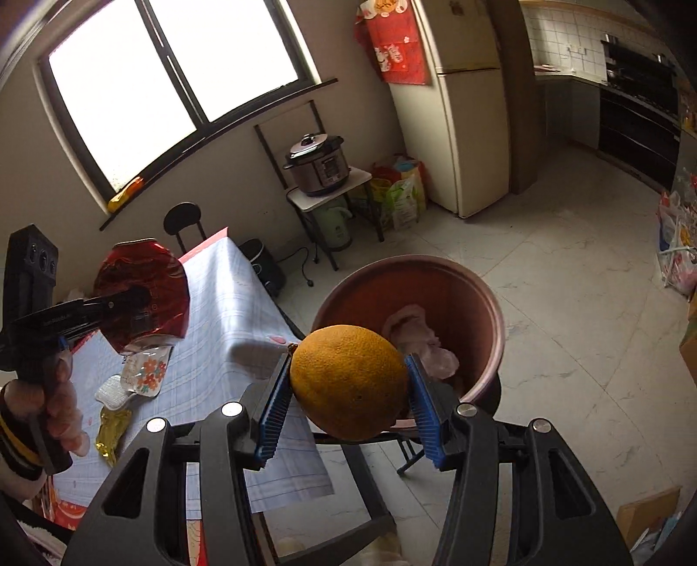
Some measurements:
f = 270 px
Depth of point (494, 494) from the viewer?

4cm

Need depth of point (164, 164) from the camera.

113cm

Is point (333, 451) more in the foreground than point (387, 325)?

no

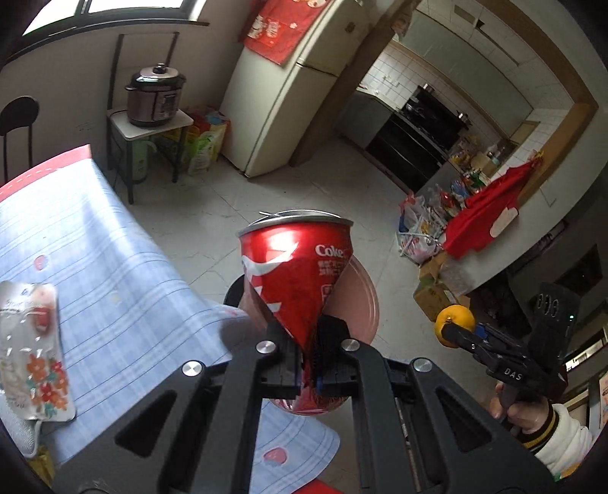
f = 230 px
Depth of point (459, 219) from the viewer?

158cm

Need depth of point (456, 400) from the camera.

5cm

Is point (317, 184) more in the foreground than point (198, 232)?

no

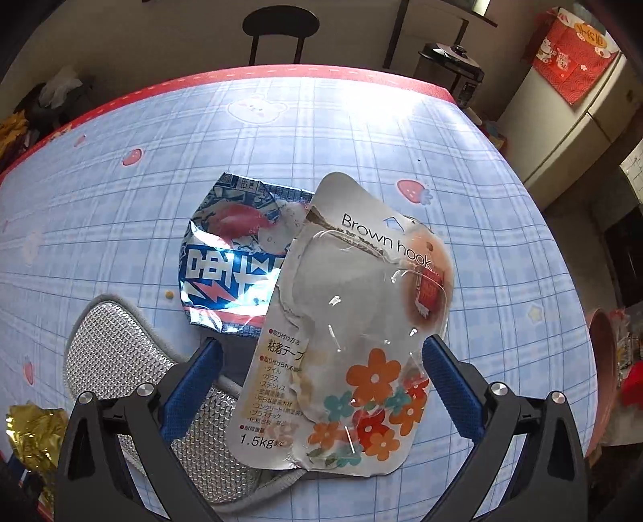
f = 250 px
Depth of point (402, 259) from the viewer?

13cm

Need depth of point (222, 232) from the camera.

13cm

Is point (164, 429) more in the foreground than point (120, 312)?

yes

